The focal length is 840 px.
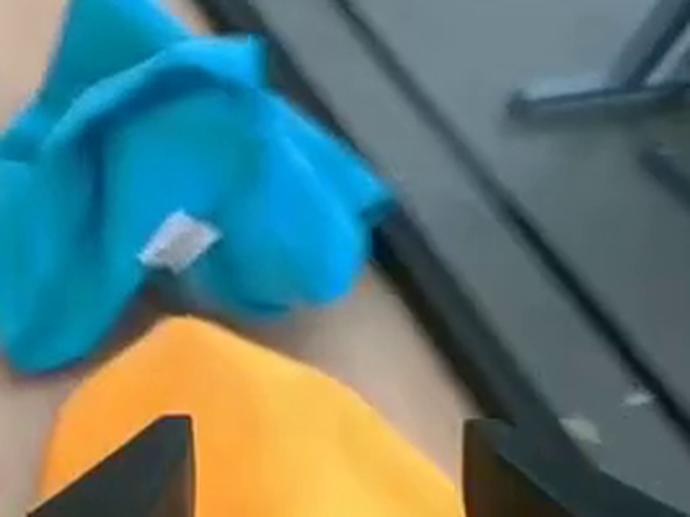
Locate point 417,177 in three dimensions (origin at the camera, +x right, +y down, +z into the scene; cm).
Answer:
(14.4, -16.8, 179.7)

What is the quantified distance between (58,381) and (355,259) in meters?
0.116

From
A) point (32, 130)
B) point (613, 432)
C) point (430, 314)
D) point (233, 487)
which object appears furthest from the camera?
point (613, 432)

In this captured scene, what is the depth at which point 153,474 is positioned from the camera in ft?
0.273

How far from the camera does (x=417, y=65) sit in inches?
81.19

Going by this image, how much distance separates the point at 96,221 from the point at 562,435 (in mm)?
189

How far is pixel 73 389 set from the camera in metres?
0.280

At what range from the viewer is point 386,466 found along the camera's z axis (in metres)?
0.261

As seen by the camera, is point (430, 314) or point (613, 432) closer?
point (430, 314)

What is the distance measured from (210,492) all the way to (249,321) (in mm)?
95

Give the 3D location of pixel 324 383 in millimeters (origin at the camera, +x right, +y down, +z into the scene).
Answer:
(-8, 41, 274)

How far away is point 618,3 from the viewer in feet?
8.711

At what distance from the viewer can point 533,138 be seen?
205.0 cm

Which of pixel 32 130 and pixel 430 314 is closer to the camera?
pixel 32 130

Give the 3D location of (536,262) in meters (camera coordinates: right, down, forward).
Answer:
(0.382, 0.011, 1.764)

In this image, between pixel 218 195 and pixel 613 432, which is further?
pixel 613 432

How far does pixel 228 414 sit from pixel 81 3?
0.524 ft

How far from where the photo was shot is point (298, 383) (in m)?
0.269

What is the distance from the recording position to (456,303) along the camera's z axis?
0.353 m

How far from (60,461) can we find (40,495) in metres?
0.013

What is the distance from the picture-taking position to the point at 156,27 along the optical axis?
29.6 cm

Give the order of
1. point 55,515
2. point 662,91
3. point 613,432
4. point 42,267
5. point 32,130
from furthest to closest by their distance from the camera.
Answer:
point 662,91, point 613,432, point 32,130, point 42,267, point 55,515

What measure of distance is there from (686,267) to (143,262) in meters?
1.852
